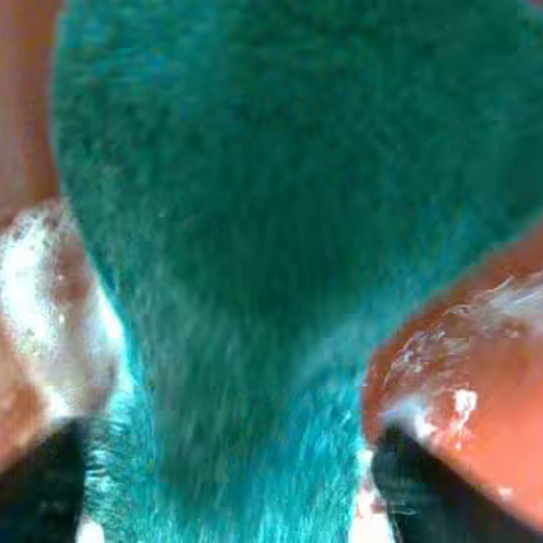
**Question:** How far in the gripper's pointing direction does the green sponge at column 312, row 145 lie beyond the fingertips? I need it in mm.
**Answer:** 6 millimetres

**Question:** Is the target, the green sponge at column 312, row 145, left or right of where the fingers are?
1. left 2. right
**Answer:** 2

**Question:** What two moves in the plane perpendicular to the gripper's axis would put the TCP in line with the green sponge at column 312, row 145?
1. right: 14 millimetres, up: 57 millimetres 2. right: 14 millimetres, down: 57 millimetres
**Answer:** 1

